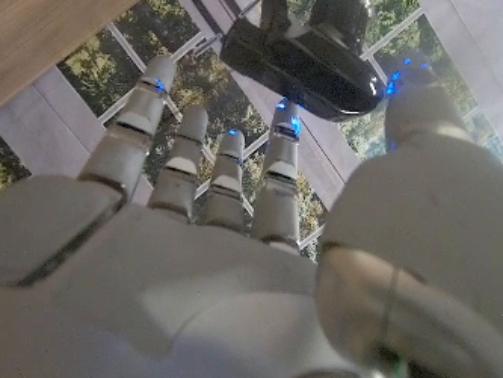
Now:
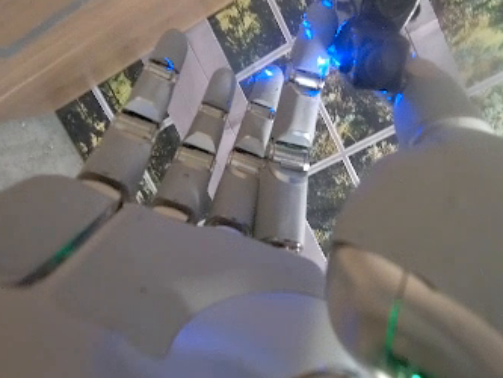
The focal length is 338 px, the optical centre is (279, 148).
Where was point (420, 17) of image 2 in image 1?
hidden
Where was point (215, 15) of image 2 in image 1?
[64, 61]
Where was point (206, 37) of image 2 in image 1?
[58, 84]
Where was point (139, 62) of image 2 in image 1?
out of view
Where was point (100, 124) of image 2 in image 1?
out of view
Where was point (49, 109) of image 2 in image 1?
out of view
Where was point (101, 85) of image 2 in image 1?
out of view
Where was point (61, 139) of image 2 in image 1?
out of view
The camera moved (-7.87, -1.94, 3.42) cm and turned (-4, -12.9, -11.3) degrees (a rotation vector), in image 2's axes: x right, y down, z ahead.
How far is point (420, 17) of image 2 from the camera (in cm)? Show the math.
In image 1: hidden, so can't triangulate
Estimated depth: about 52.1 cm
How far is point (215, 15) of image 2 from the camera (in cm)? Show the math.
In image 1: (64, 61)
Lens distortion: small, but non-square pixels can throw off triangulation
Estimated depth: about 58.7 cm
